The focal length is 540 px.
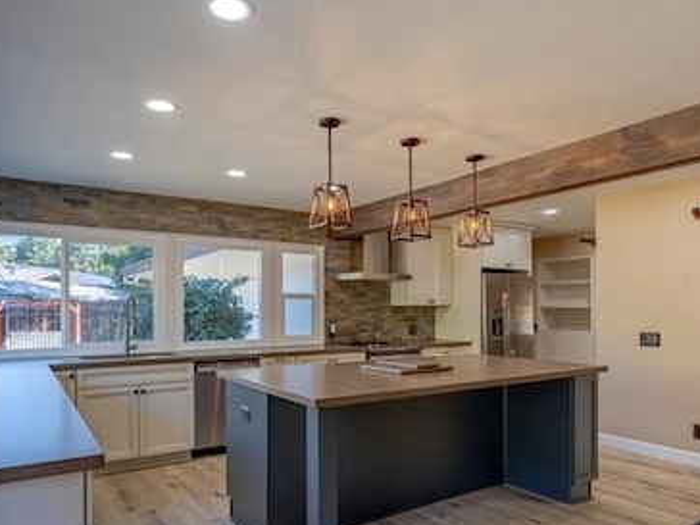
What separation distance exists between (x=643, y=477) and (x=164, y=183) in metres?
4.32

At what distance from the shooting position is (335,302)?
586cm

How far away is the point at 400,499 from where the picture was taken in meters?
3.21

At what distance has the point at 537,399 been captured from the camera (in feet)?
11.6

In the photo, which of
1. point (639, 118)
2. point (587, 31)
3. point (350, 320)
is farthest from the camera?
point (350, 320)

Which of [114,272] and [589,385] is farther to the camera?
[114,272]

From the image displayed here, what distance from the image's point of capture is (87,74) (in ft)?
8.10

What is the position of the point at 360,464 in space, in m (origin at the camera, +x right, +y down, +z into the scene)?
(0.06, 1.19, 3.08)

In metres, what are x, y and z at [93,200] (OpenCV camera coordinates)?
(-2.17, -0.50, 4.68)

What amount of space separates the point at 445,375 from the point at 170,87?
2.03 metres

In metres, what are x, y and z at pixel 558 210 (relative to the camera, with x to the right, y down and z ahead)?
(2.14, -0.51, 5.59)

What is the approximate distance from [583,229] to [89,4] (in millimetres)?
6217

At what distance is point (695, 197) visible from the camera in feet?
13.9

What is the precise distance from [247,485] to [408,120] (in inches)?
85.7

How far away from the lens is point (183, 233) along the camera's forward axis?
16.5 ft

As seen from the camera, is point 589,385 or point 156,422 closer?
point 589,385

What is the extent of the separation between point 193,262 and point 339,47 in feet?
11.0

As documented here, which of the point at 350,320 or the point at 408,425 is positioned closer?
the point at 408,425

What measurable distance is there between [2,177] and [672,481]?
215 inches

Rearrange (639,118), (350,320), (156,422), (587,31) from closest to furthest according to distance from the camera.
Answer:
(587,31) → (639,118) → (156,422) → (350,320)

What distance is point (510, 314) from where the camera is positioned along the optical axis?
249 inches

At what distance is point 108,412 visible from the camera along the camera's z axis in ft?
13.3

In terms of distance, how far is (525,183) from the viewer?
12.0 feet
